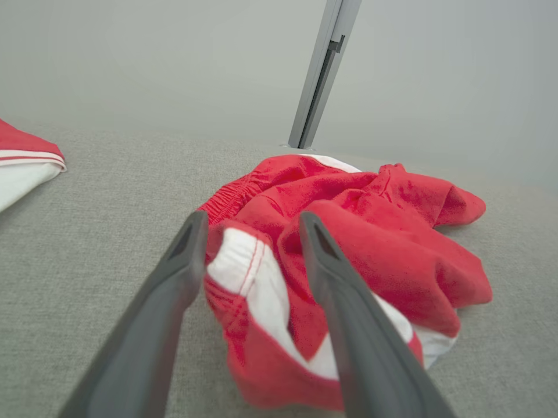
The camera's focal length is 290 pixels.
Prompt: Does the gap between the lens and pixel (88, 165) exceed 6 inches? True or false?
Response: True.

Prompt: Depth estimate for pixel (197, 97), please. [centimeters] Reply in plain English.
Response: Pixel (197, 97) has a depth from the camera of 62.5 centimeters.

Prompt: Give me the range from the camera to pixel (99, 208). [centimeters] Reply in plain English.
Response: Looking through the camera, pixel (99, 208) is about 22.4 centimeters away.

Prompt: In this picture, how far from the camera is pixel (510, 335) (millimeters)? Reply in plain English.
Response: The depth of pixel (510, 335) is 216 millimeters.

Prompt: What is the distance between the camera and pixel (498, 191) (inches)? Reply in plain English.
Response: Pixel (498, 191) has a depth from the camera of 17.4 inches.

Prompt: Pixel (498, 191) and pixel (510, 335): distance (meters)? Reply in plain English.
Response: The real-world distance between pixel (498, 191) and pixel (510, 335) is approximately 0.304 meters.

